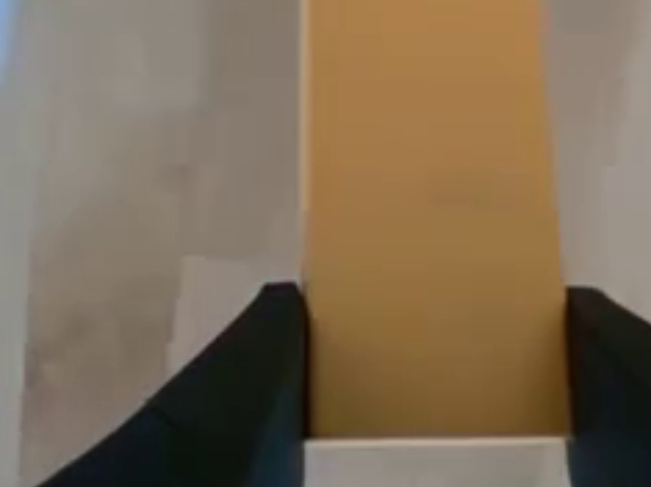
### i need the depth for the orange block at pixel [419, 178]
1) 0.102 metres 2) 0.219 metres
1)

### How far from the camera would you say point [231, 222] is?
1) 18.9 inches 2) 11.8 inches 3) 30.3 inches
2)

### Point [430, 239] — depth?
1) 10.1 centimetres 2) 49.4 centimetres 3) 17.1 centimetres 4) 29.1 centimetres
1)

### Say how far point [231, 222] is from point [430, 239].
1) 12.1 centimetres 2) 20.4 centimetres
2)

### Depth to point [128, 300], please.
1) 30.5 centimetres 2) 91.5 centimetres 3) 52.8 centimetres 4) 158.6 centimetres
1)

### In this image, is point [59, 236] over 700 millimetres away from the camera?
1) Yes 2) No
2)

